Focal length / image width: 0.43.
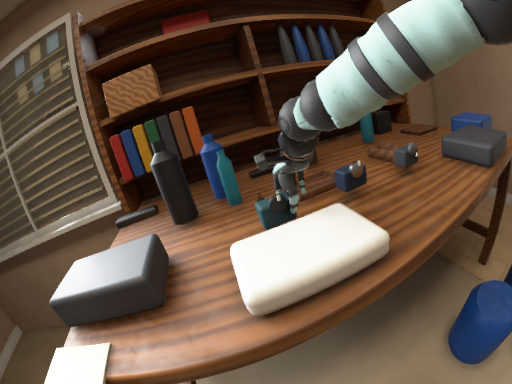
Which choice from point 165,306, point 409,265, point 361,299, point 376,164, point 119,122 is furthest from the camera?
point 119,122

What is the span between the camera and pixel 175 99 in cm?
96.9

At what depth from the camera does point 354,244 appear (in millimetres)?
336

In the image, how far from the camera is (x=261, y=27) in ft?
3.258

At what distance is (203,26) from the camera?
0.829 metres

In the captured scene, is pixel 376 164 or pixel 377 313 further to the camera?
pixel 377 313

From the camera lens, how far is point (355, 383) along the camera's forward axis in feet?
2.202

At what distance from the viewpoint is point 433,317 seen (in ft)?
2.602

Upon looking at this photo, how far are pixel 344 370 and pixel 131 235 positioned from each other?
114.8 centimetres

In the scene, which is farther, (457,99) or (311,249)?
(457,99)

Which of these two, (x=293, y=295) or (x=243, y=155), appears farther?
(x=243, y=155)

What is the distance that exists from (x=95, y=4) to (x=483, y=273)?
3040 mm

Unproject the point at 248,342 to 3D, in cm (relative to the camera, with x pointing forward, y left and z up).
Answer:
(27.8, 1.1, -22.6)

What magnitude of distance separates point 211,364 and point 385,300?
1.221 metres

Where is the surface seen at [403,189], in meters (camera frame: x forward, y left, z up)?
(0.553, -0.436, 0.007)

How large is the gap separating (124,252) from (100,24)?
116.8 cm

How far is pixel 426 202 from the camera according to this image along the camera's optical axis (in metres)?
0.456

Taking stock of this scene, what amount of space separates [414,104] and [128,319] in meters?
2.510

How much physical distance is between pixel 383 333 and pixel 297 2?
2.078m

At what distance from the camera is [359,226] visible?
1.231 ft

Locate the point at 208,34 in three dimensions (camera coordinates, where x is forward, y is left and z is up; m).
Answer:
(0.915, 0.244, 0.808)

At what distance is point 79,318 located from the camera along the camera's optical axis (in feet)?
1.060

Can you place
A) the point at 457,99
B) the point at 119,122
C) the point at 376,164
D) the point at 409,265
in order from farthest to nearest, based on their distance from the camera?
the point at 457,99, the point at 119,122, the point at 376,164, the point at 409,265
